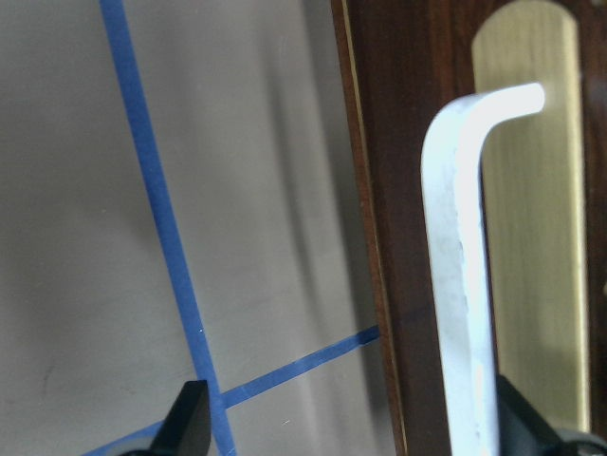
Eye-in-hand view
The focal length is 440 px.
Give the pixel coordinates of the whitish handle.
(460,285)

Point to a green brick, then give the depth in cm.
not in this picture

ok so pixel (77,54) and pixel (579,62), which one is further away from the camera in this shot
pixel (77,54)

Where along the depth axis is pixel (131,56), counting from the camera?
20.9 cm

